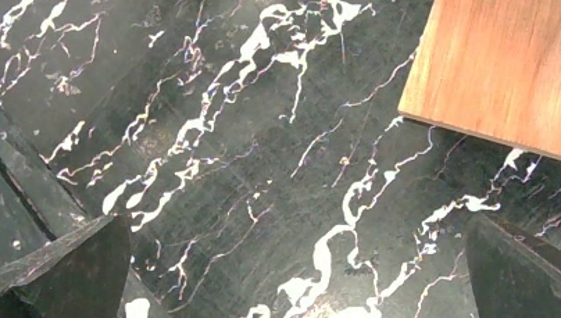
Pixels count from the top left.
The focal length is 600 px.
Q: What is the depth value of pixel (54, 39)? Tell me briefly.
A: 0.507 m or so.
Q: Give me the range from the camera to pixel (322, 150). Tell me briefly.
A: 0.413 m or so.
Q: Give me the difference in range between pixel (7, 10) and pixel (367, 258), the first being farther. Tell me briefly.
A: 0.139 m farther.
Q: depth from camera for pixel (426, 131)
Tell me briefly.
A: Somewhere near 0.393 m.
